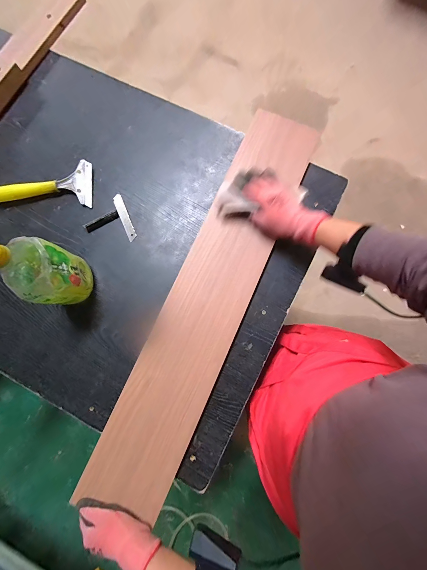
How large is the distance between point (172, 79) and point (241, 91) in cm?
50.8

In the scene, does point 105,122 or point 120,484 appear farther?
point 105,122

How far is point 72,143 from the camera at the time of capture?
0.537 meters

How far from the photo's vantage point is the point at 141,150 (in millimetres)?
527

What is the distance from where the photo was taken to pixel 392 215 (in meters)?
1.378

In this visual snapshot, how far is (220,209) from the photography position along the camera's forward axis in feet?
1.500

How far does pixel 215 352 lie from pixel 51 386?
0.323m

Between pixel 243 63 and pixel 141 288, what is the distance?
1850mm

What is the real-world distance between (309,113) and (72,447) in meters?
2.343

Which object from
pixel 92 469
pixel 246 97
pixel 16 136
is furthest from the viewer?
pixel 246 97

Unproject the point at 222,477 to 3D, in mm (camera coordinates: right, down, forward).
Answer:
(43, 941, 1144)

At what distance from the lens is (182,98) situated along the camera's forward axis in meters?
1.538

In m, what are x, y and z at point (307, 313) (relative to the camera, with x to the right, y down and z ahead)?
(0.512, 0.157, 1.279)

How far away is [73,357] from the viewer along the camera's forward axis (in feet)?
1.502

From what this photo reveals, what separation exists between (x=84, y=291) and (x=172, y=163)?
0.328 metres

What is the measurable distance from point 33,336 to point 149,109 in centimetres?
55.3

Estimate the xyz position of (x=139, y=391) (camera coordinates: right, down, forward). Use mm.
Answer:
(-137, 197, 434)

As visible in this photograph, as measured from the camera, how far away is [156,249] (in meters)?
0.493

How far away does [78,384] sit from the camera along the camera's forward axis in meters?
0.451

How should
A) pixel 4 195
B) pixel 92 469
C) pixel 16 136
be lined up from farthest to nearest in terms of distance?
pixel 16 136 → pixel 4 195 → pixel 92 469

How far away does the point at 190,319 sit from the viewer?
0.450 metres

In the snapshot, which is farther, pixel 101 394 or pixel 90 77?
pixel 90 77
